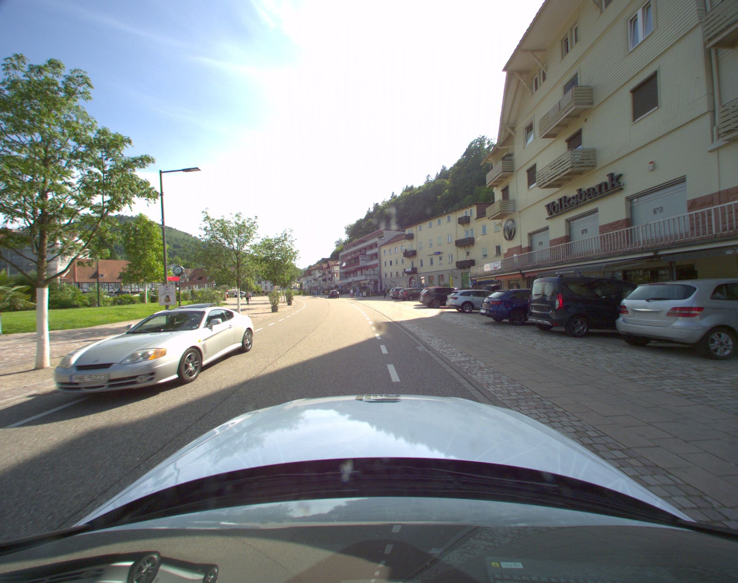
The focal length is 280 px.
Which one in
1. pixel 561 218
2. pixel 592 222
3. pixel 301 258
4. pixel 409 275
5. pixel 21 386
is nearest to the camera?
pixel 21 386

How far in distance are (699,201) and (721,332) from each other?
28.3ft

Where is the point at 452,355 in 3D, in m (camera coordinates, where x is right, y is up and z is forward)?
(1.82, -1.51, 6.44)

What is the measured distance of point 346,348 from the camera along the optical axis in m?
7.44

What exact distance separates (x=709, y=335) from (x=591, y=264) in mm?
8242

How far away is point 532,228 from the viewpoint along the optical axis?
20842 mm

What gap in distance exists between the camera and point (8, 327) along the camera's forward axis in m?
13.5

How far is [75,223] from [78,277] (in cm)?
8927

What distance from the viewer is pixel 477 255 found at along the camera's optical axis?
4552 cm

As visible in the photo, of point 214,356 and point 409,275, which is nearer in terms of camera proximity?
point 214,356

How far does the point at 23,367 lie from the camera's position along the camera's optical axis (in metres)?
6.67

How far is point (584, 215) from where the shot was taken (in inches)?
632

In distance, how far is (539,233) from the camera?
20.3m

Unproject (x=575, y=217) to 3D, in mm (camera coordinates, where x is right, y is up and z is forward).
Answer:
(12183, 4352, 16734)

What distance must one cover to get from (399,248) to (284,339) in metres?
56.5

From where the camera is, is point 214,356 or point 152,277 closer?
point 214,356

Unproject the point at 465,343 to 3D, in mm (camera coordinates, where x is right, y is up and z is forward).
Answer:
(2579, -1481, 7791)

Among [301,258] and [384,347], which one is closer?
[384,347]

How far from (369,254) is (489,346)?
7159 centimetres

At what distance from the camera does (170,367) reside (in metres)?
4.80

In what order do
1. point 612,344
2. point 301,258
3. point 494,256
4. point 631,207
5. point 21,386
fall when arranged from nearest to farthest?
point 21,386
point 612,344
point 631,207
point 301,258
point 494,256

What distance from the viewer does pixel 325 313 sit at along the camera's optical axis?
19.2 metres

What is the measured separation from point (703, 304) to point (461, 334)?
540cm
